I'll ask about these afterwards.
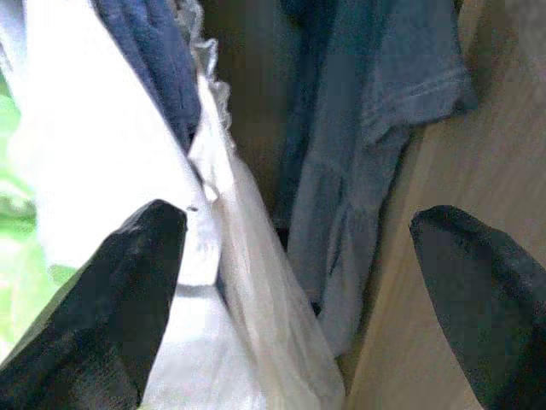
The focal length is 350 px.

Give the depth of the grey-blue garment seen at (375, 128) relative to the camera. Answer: About 10.5 in.
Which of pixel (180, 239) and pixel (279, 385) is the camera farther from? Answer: Pixel (279, 385).
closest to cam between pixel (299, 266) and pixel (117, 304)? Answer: Pixel (117, 304).
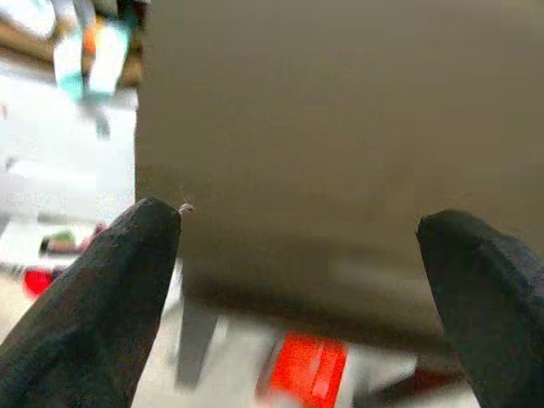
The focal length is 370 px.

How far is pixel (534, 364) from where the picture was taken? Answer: About 2.4 in.
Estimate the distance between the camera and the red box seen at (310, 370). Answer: About 25.4 in.
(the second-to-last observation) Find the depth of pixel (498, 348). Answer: About 2.7 in.
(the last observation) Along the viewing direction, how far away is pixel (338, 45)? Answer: About 6.4 in.
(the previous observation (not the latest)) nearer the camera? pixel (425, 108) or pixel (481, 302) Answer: Pixel (481, 302).
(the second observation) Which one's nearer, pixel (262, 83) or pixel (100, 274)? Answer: Pixel (100, 274).
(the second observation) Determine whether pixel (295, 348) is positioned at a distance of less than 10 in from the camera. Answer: Nope.
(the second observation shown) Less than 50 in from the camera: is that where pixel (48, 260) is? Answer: Yep.
